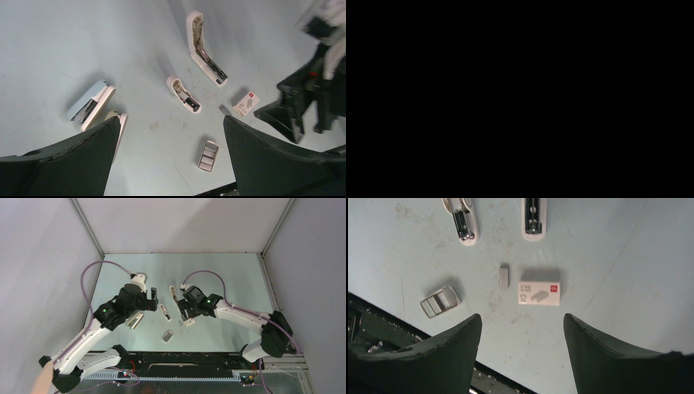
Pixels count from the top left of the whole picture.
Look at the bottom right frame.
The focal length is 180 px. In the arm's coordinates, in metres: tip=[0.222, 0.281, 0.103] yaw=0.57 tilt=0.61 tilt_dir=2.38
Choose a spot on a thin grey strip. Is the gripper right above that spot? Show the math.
Thin grey strip: pixel (503, 277)
Going straight down, the gripper lands at: (533, 291)
Gap right in the image ~ -0.041 m
Gap up in the image ~ 0.016 m
Image right, in the arm's axes = (cos(yaw), sin(yaw)) = (cos(0.57), sin(0.57)) = (0.842, 0.540)
Image up, in the arm's axes = (-sin(yaw), cos(yaw)) = (-0.540, 0.842)
Move = gap right * image right + gap up * image up = -0.041 * (0.842, 0.540) + 0.016 * (-0.540, 0.842) = (-0.043, -0.009) m
Goal = tip + move = (0.222, 0.281) + (-0.043, -0.009) = (0.179, 0.272) m
Length of the move = sqrt((-0.043)**2 + (-0.009)**2) = 0.044 m
Lined up (within 0.02 m)? 0.044 >= 0.02, so no
